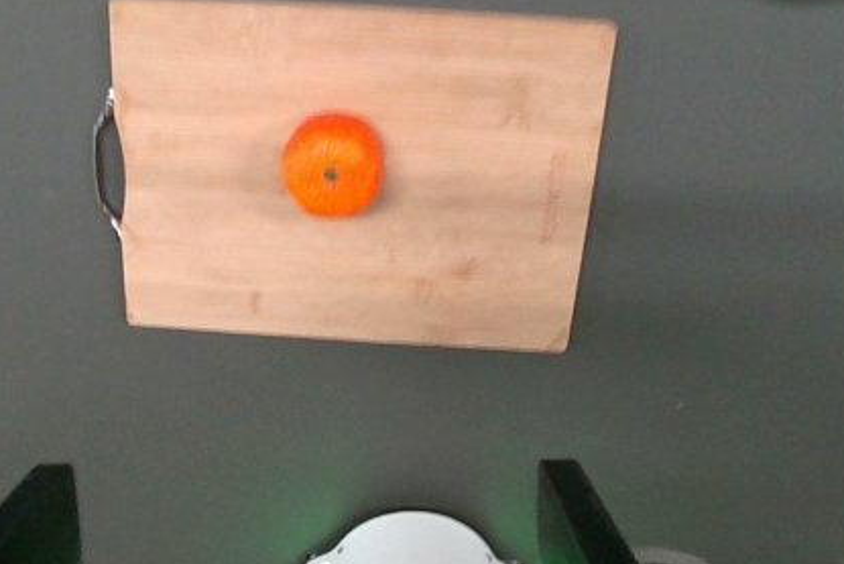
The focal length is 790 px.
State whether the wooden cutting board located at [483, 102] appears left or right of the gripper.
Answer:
Right.
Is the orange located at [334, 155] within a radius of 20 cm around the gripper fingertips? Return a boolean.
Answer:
False
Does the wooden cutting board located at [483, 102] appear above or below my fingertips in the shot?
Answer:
Above.
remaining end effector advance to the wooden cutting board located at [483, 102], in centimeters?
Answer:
37.2 cm.
